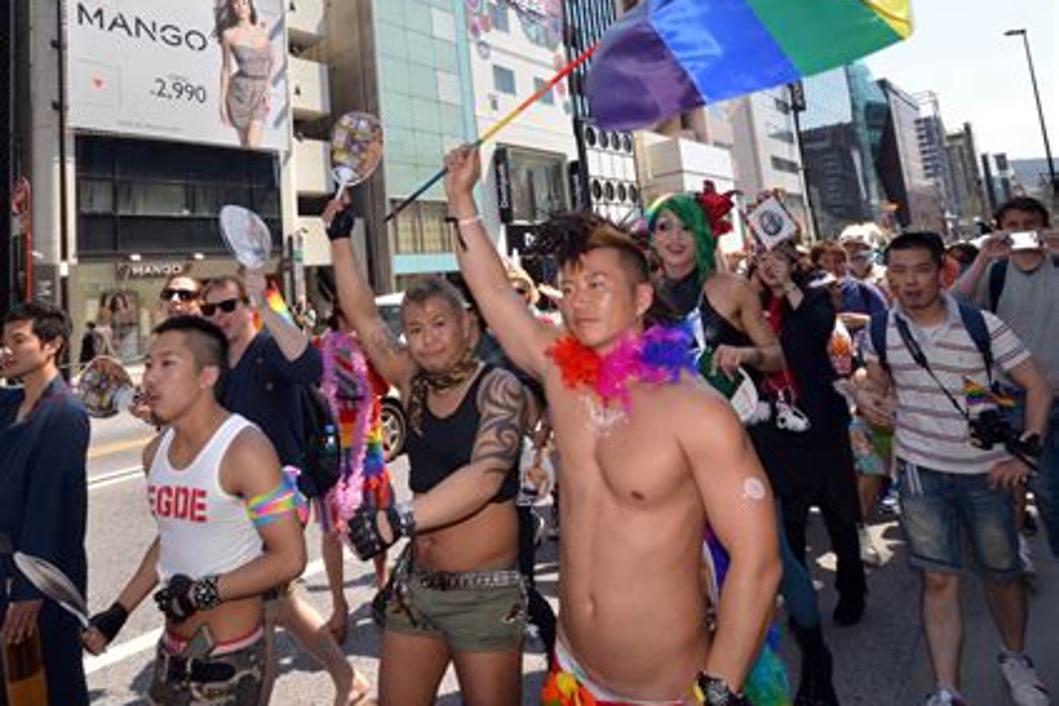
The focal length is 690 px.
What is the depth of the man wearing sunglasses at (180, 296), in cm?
453.9
